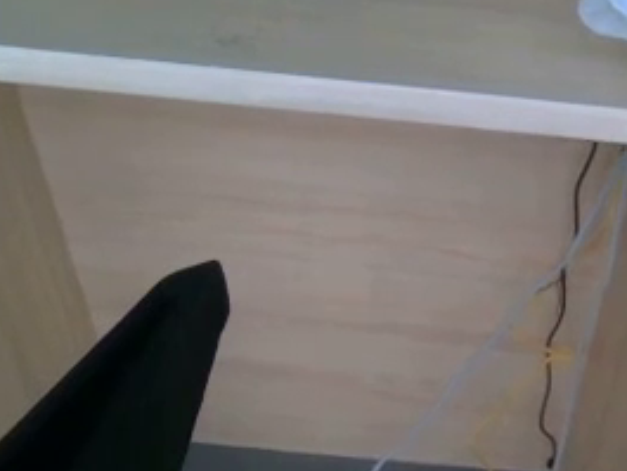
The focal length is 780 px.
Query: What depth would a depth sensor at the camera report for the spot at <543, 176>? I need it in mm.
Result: approx. 887 millimeters
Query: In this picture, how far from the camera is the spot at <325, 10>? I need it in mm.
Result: approx. 433 millimeters
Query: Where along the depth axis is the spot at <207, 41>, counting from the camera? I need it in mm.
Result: approx. 401 millimeters
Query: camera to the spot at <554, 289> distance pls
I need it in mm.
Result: approx. 972 millimeters
